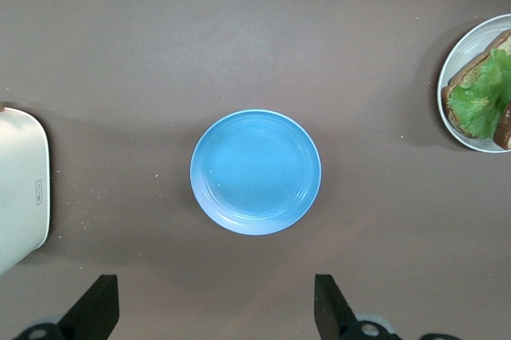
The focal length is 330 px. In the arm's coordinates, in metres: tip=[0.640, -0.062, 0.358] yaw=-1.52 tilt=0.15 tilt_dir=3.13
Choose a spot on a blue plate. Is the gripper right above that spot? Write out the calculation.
Blue plate: pixel (255, 168)
Where the gripper would land: (234, 140)
Error right in the image ≈ 0.033 m
Error up in the image ≈ -0.046 m
Image right, in the arm's axes = (cos(yaw), sin(yaw)) = (cos(-1.52), sin(-1.52)) = (0.051, -0.999)
Image up, in the arm's axes = (-sin(yaw), cos(yaw)) = (0.999, 0.051)
Move = error right · image right + error up · image up = 0.033 · (0.051, -0.999) + (-0.046) · (0.999, 0.051) = (-0.044, -0.035) m
Goal = tip + move = (0.640, -0.062) + (-0.044, -0.035) = (0.596, -0.097) m
Length of the move = √((-0.044)² + (-0.035)²) = 0.056 m
Lined up (within 0.02 m)? 0.056 ≥ 0.02, so no
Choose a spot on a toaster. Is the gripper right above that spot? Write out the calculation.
Toaster: pixel (5, 162)
Where the gripper would land: (234, 140)
Error right in the image ≈ -0.284 m
Error up in the image ≈ -0.004 m
Image right, in the arm's axes = (cos(yaw), sin(yaw)) = (cos(-1.52), sin(-1.52)) = (0.051, -0.999)
Image up, in the arm's axes = (-sin(yaw), cos(yaw)) = (0.999, 0.051)
Move = error right · image right + error up · image up = -0.284 · (0.051, -0.999) + (-0.004) · (0.999, 0.051) = (-0.018, 0.284) m
Goal = tip + move = (0.640, -0.062) + (-0.018, 0.284) = (0.622, 0.222) m
Length of the move = √((-0.018)² + 0.284²) = 0.285 m
Lined up (within 0.02 m)? 0.285 ≥ 0.02, so no
